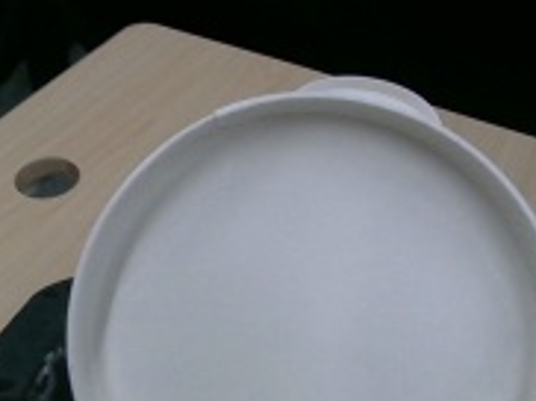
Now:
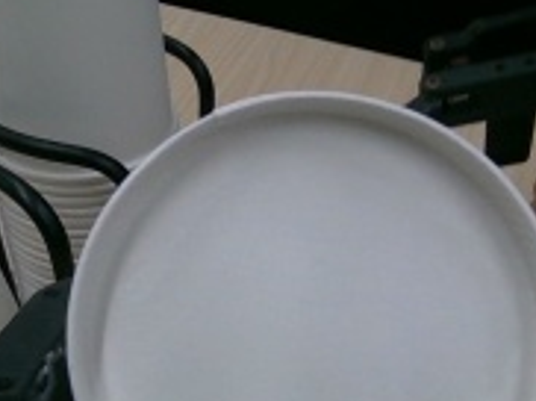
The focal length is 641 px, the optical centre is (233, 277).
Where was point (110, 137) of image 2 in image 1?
hidden
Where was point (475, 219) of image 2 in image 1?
moved
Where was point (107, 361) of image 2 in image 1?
moved
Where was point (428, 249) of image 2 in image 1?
moved
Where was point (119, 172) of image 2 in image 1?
hidden
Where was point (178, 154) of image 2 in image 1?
moved
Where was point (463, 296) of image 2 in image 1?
moved
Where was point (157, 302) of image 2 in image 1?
moved
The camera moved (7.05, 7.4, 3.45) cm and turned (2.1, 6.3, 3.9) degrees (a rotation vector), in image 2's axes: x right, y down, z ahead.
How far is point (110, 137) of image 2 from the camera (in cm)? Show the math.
Same point in image 1: hidden, so can't triangulate
Depth ≈ 21.7 cm
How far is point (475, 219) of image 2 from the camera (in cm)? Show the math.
Same point in image 1: it moved, so can't triangulate
Depth ≈ 7.6 cm
